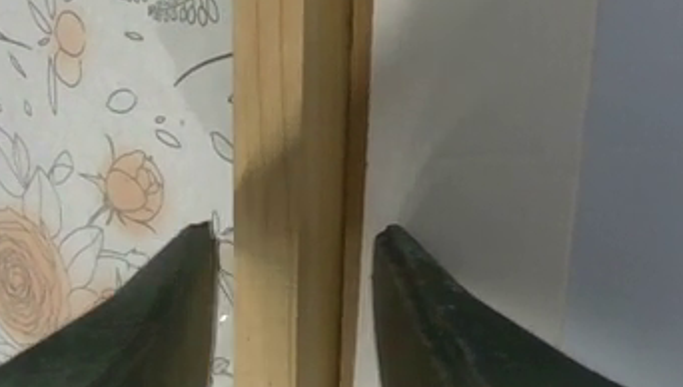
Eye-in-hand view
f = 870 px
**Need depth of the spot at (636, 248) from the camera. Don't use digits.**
thirteen centimetres

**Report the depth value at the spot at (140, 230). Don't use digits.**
nineteen centimetres

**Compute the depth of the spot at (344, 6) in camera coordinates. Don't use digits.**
fourteen centimetres

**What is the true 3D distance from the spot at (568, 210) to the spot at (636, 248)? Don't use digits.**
one centimetre

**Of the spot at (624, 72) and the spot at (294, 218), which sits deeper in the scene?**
the spot at (294, 218)

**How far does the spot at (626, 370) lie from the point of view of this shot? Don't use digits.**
fourteen centimetres

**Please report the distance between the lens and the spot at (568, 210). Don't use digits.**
fourteen centimetres

